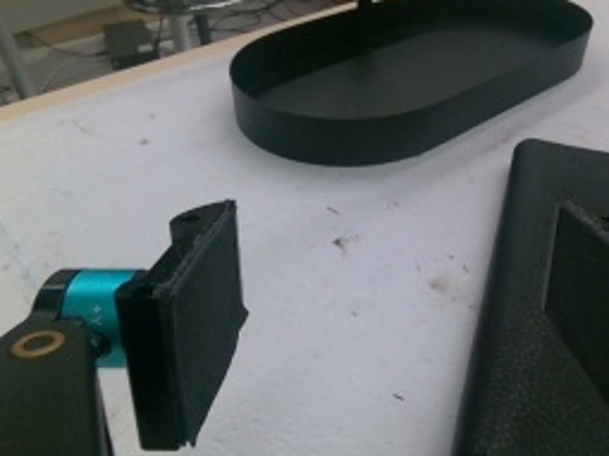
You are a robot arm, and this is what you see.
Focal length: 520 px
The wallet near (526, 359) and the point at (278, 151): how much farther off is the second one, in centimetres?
Along the depth axis, the point at (278, 151) lies beyond the wallet near (526, 359) by 13.5 cm.
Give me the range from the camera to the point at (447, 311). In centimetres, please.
The z-distance from the camera to the point at (447, 311) is 20.7 cm.
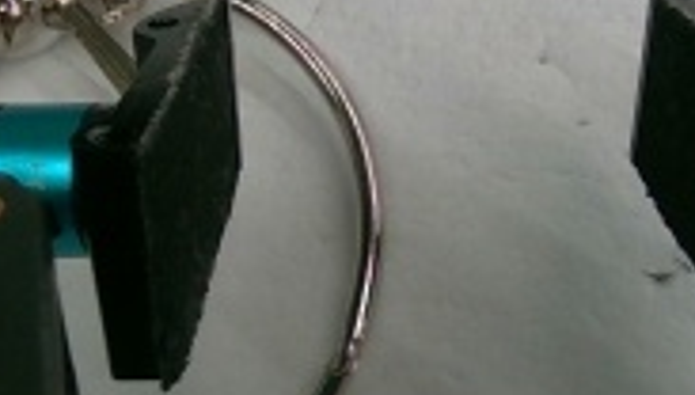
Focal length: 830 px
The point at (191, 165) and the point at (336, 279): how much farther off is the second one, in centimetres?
Along the depth axis, the point at (336, 279) lies beyond the point at (191, 165) by 3.2 cm.
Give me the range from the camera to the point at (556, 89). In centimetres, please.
The z-distance from the camera to the point at (556, 89) is 12.5 cm.
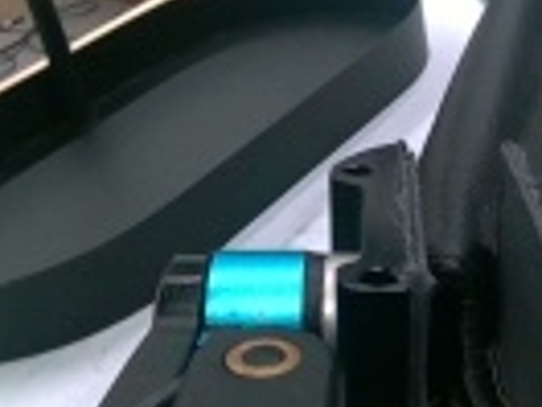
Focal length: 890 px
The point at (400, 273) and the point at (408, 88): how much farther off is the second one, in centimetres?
Along the depth axis, the point at (408, 88) lies beyond the point at (400, 273) by 31.9 cm.
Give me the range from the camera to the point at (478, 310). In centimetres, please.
The z-distance from the camera to the point at (478, 310) is 10.2 cm.
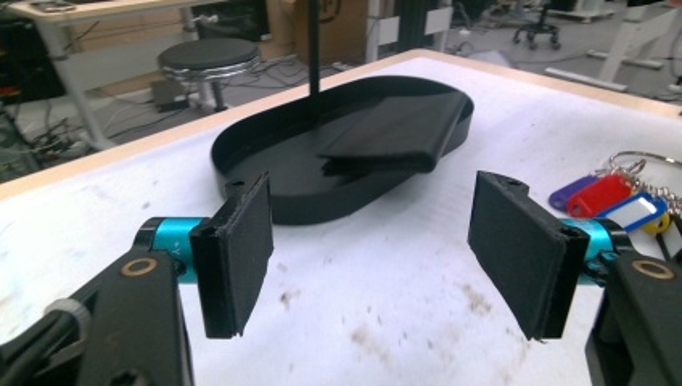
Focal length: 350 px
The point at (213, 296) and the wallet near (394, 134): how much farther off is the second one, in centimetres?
Along the depth axis, the wallet near (394, 134) lies beyond the point at (213, 296) by 21.2 cm.
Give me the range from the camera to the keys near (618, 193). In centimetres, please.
The z-distance from the camera to the keys near (618, 193) is 26.3 cm.
